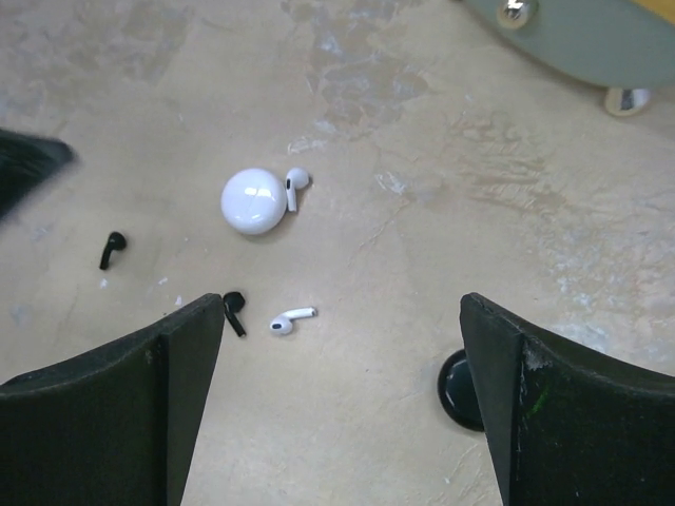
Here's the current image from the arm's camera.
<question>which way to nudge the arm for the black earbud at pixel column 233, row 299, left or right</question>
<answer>left</answer>
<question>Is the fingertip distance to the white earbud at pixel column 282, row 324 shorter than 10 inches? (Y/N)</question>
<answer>Y</answer>
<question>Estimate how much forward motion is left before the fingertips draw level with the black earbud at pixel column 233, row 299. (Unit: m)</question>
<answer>0.080</answer>
